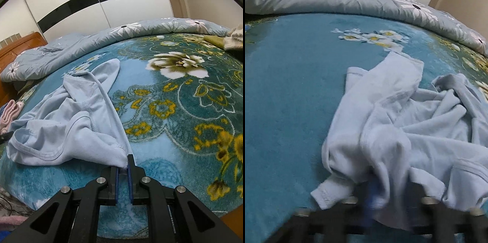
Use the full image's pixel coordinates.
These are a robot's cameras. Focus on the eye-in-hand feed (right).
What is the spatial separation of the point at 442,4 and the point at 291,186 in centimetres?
382.1

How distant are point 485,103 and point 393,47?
27.8cm

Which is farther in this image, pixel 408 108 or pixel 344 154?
pixel 408 108

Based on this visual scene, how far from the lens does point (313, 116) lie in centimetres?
18.4

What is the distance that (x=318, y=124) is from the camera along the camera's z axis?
0.179 metres

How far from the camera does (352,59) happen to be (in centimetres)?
28.2

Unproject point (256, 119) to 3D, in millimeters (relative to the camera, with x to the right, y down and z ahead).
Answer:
(-139, -4, 160)

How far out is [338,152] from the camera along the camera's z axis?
0.405 ft

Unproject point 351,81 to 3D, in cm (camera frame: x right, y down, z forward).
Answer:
(-2.3, -6.0, 22.7)

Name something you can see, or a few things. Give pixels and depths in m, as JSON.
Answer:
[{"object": "crumpled light blue shirt", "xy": [410, 128], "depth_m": 0.168}, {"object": "blue floral blanket", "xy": [278, 103], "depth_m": 0.183}]

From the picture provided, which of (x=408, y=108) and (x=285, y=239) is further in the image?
(x=408, y=108)

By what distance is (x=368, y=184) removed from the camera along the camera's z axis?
0.311 feet

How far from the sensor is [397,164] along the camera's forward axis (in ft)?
0.355

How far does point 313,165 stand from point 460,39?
83.2 centimetres

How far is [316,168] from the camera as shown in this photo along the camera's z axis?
14.6 cm

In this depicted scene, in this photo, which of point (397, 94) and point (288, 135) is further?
point (397, 94)

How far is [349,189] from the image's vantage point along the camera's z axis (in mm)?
125

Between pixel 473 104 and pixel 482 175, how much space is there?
5.39 inches
